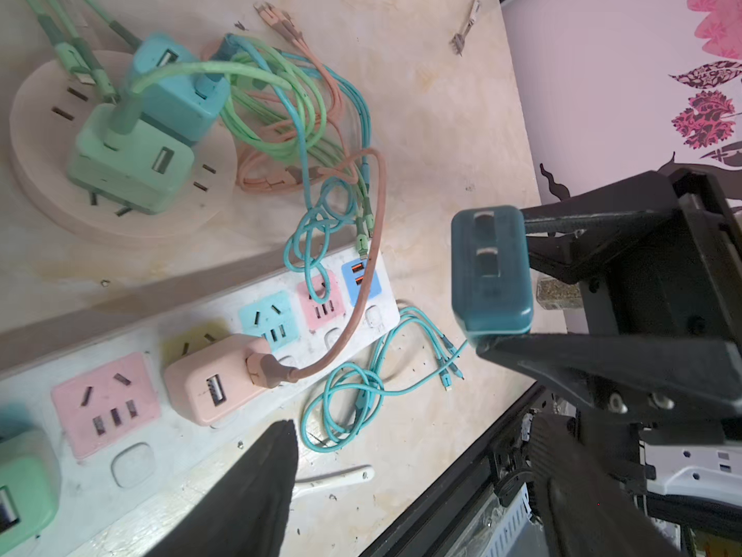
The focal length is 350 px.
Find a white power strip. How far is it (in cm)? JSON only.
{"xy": [8, 406], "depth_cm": 14.4}
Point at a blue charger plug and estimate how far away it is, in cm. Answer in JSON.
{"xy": [183, 102], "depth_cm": 17.5}
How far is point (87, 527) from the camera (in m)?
0.154
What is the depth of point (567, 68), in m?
0.716
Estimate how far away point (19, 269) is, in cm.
17.3
